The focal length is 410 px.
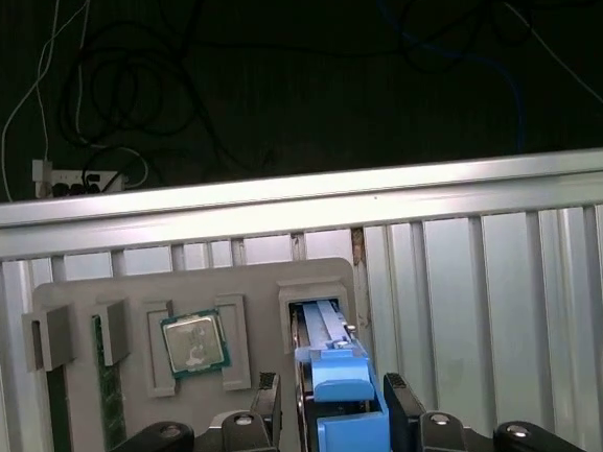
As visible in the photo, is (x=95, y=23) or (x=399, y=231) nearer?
(x=399, y=231)

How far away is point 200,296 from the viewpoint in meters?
0.265

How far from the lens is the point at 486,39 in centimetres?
109.1

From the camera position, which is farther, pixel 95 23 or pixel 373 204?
pixel 95 23

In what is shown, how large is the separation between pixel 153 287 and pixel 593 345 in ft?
0.980

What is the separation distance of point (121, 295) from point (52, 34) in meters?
1.149

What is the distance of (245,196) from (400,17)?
1.020 metres

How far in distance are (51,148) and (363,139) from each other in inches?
32.77

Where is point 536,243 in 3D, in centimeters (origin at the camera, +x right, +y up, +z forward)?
(16.0, -1.2, 27.6)

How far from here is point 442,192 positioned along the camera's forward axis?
27.6 centimetres

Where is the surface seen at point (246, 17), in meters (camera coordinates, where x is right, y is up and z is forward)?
(-0.146, 0.550, 1.089)

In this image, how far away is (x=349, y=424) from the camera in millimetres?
115

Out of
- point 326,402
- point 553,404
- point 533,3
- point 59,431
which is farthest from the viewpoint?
point 533,3

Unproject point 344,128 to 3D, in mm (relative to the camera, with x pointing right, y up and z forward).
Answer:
(113, 256, 1093)

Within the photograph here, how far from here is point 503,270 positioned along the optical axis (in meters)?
0.276

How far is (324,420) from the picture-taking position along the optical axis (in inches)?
4.59

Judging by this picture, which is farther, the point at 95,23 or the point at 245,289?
the point at 95,23

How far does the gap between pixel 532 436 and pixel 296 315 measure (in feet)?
0.458

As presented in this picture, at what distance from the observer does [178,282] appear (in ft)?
0.874

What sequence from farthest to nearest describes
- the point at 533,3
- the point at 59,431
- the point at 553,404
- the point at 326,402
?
the point at 533,3, the point at 553,404, the point at 59,431, the point at 326,402

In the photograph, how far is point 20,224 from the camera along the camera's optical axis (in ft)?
0.894

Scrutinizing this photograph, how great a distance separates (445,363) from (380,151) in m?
0.874

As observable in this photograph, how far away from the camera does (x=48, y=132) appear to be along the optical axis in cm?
111.1
